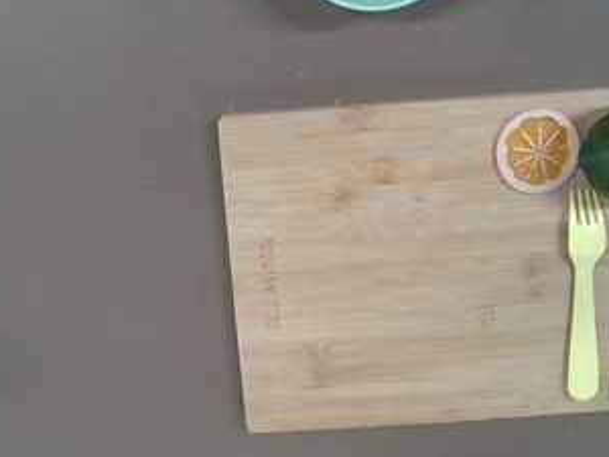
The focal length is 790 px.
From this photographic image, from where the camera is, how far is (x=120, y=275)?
0.571 m

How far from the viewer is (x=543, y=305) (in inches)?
22.47

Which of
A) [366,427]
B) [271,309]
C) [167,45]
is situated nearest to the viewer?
[167,45]

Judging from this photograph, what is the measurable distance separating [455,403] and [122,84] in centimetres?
33.5

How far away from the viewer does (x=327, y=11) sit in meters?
0.525

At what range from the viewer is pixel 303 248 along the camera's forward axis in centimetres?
55.5

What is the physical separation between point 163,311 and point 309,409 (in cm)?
13.1

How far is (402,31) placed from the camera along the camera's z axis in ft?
1.739

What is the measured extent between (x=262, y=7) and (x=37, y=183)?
0.663 ft

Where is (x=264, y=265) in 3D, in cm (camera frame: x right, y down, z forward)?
(-2.9, 2.6, 55.8)

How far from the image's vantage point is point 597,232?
0.548 meters

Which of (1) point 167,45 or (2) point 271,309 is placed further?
(2) point 271,309

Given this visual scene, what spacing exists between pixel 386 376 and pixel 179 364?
6.08 inches

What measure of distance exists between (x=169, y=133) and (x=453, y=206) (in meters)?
0.204

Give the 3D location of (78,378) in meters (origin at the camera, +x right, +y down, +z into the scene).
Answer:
(-0.172, 0.114, 0.592)

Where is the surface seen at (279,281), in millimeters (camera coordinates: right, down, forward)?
(-19, 37, 561)

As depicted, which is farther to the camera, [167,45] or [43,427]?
[43,427]

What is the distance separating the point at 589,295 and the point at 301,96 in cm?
24.9

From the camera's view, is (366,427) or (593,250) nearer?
(593,250)

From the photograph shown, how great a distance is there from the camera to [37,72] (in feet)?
1.748

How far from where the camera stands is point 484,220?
55.2cm

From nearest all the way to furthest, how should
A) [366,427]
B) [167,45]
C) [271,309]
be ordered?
[167,45] < [271,309] < [366,427]

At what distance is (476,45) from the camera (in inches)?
20.99
